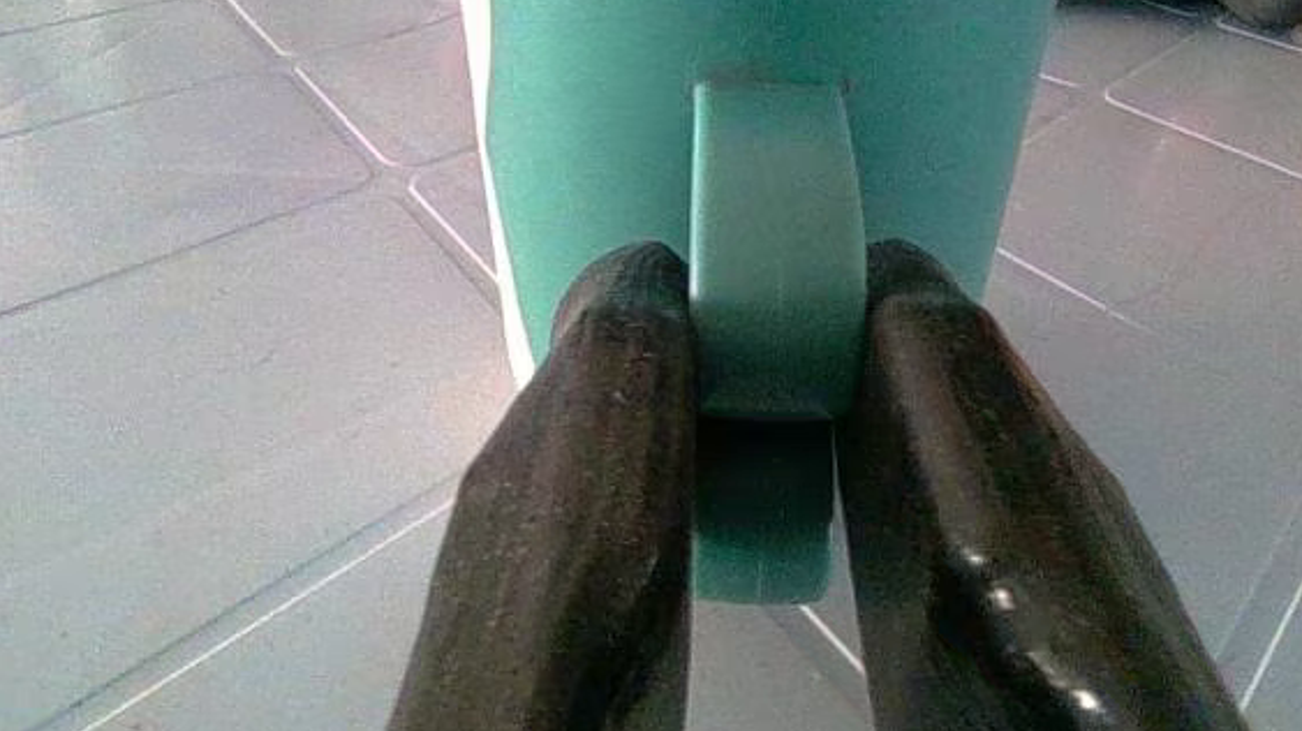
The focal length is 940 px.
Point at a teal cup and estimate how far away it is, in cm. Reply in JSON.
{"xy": [764, 49], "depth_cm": 10.0}
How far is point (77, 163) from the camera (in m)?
0.262
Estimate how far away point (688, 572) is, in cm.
6.3
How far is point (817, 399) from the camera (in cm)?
7.9
